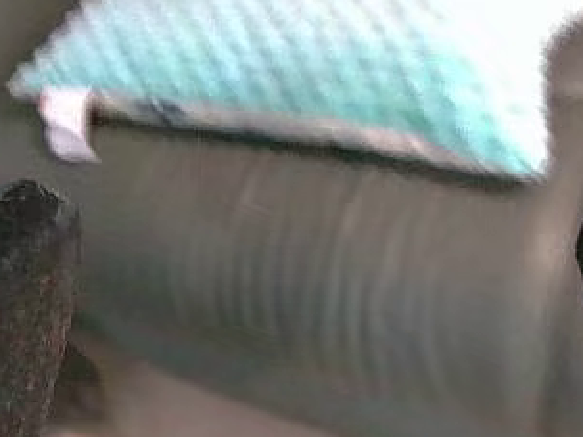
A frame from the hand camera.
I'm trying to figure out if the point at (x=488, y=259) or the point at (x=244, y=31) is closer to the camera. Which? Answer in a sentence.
Comparing how far the point at (x=488, y=259) and the point at (x=244, y=31) are from the camera, the nearer is the point at (x=488, y=259).
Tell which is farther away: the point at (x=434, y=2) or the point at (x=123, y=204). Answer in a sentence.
Of the pair the point at (x=434, y=2) and the point at (x=123, y=204), the one farther out is the point at (x=123, y=204).
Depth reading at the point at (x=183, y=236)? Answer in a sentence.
The z-distance from the camera to the point at (x=183, y=236) is 24.6 in.
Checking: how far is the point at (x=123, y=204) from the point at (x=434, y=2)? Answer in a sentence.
The point at (x=123, y=204) and the point at (x=434, y=2) are 11.7 in apart.
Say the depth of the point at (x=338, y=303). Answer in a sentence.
The distance from the camera to the point at (x=338, y=303) is 22.5 in.
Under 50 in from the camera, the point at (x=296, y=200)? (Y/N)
Y
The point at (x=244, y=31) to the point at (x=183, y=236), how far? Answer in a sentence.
A straight line from the point at (x=244, y=31) to the point at (x=183, y=236) would be 6.7 in long.
